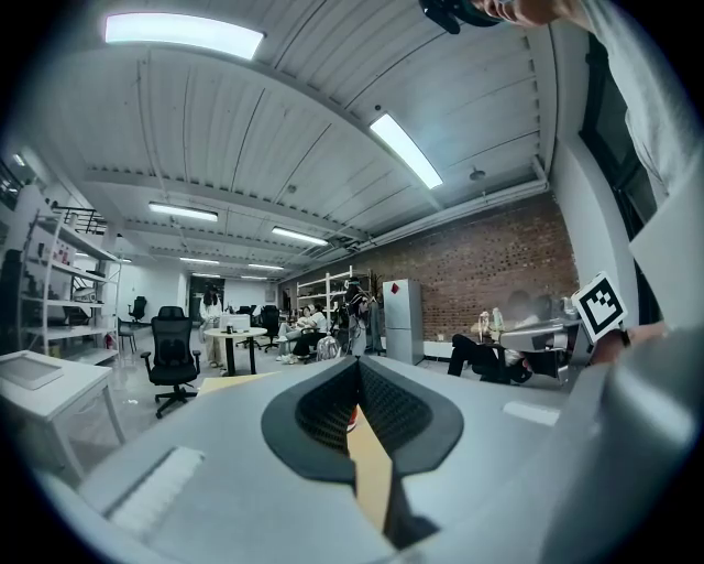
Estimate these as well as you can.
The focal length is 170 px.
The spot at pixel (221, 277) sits 4.3 m from the camera.
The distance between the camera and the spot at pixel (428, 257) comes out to 3.0 m.
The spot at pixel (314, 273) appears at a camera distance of 5.4 m.
